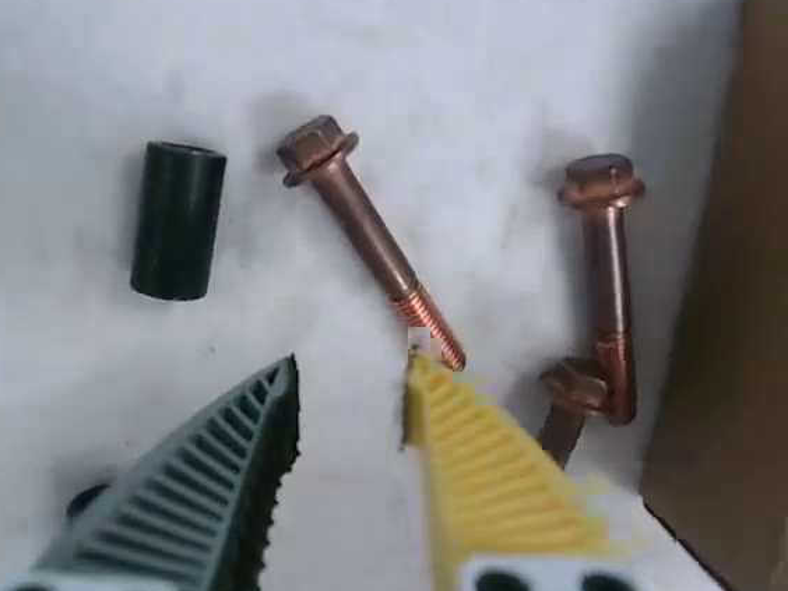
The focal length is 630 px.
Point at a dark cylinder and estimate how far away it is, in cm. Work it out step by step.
Pixel: (180, 173)
Edge pixels: (166, 299), (187, 146)
Size in the image = √((187 − 166)² + (299 − 146)²) = 154 px
True size ≈ 3.8 cm
Depth = focal length × true size / size in the image = 630 × 3.8 / 154 = 15.5 cm
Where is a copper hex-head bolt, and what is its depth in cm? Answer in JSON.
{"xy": [315, 151], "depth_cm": 15.7}
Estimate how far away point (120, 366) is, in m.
0.176
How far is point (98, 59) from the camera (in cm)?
16.6
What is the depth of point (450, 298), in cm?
18.0
